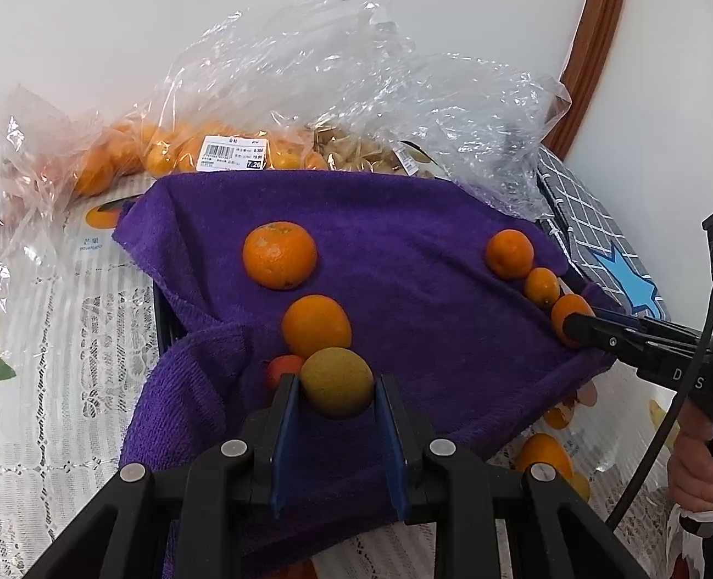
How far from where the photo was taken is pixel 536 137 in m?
0.32

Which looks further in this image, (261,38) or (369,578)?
(261,38)

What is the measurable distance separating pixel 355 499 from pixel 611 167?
0.74 m

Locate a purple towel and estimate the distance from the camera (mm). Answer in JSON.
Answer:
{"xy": [424, 301], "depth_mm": 218}

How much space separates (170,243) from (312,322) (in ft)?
0.27

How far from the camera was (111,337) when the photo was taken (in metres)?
0.14

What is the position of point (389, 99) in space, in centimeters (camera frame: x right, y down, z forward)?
(3.6, -19.7, 31.1)

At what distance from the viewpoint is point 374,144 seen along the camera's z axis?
1.017ft

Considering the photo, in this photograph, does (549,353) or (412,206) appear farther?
(412,206)

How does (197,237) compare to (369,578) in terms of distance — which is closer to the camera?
(369,578)

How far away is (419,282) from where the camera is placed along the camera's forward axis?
9.17 inches

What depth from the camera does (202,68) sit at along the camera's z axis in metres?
0.24

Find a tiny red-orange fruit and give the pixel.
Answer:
(283, 370)

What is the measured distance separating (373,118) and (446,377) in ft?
0.85

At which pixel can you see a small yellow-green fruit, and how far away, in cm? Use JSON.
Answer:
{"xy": [336, 389], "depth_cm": 11.0}

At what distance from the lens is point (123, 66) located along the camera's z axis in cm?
22.6

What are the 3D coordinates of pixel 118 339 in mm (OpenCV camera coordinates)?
(-119, 25, 138)

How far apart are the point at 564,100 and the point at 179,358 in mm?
393

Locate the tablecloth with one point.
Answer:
[12,411]

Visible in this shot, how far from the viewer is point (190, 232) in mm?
186

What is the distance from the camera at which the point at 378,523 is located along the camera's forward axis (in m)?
0.11
